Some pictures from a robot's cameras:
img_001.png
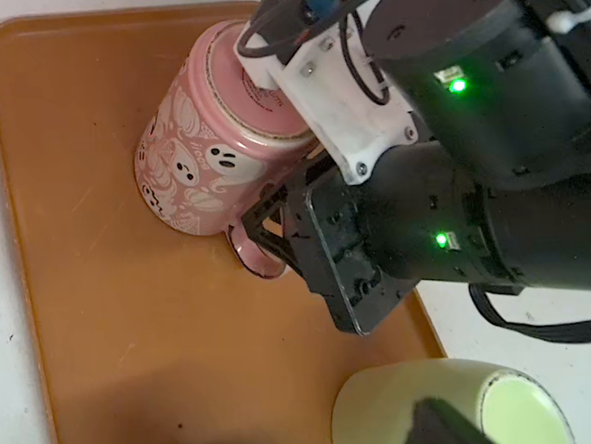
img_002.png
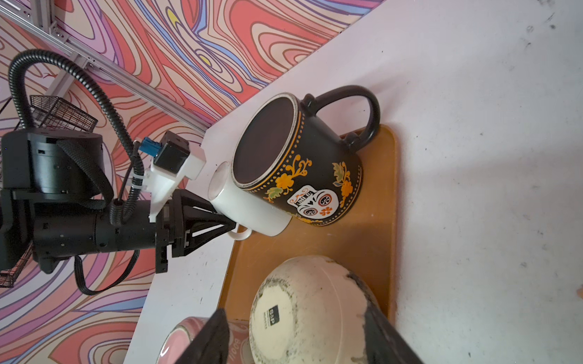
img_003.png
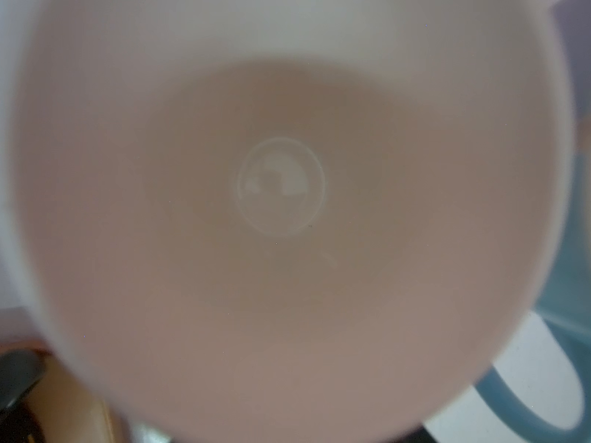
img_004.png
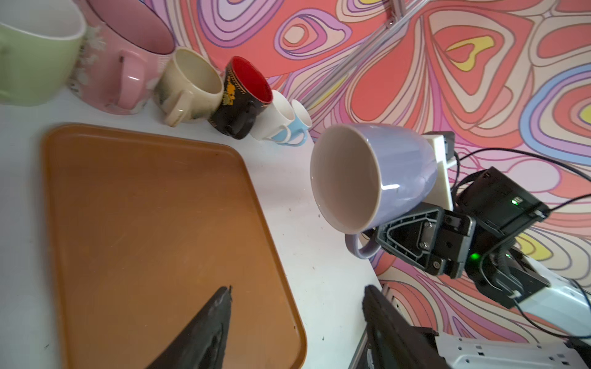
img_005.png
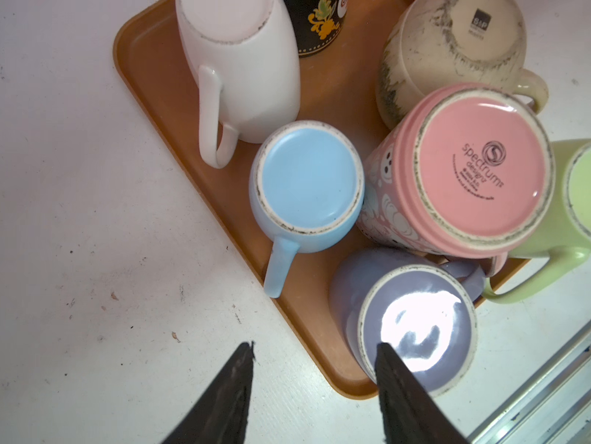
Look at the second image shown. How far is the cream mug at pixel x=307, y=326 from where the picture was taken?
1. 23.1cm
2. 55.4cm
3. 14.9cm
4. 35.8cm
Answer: 3
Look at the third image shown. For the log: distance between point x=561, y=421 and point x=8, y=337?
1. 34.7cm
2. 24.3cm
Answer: 1
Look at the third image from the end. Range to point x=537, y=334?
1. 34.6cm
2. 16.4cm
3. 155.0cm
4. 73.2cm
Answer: 2
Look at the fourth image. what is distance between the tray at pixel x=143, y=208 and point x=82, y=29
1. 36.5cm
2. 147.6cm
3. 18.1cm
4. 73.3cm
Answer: 3
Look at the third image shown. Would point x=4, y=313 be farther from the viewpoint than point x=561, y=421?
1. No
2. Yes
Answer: 1
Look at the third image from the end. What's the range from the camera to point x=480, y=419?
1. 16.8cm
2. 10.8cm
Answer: 1
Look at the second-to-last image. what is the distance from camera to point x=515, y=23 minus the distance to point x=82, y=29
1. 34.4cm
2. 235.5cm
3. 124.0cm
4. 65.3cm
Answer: 1
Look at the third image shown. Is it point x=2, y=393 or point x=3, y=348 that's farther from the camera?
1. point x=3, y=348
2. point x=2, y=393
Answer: 1
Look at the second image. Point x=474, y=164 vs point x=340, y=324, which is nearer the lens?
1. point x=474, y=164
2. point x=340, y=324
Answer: 2
